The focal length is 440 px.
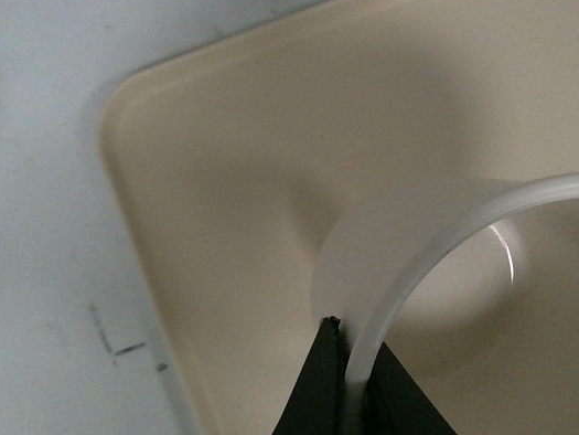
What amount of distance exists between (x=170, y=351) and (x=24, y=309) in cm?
7.8

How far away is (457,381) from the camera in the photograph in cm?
16.8

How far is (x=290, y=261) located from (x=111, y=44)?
14.5 cm

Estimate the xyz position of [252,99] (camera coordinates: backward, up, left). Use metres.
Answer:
(-0.226, 0.060, 0.019)

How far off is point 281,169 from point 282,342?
3.44 inches

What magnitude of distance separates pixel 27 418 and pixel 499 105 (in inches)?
11.42

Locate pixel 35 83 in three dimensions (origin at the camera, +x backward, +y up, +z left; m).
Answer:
(-0.230, 0.069, 0.131)

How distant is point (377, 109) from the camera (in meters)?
0.225

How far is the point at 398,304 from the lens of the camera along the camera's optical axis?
0.248ft

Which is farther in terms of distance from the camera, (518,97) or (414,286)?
(518,97)

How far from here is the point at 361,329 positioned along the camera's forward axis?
0.260 ft

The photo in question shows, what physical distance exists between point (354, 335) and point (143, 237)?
16.5cm

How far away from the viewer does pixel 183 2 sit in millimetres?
231

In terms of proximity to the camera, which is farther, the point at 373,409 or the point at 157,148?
the point at 157,148

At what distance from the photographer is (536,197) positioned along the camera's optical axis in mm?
75

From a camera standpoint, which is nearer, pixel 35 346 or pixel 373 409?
pixel 373 409

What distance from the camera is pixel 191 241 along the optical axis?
22.3 centimetres

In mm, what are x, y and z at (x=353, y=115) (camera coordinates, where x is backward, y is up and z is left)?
(-225, 52, -33)

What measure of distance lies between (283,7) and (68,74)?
11.6cm

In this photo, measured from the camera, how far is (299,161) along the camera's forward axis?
0.224 meters

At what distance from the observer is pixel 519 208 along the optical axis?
0.245 ft
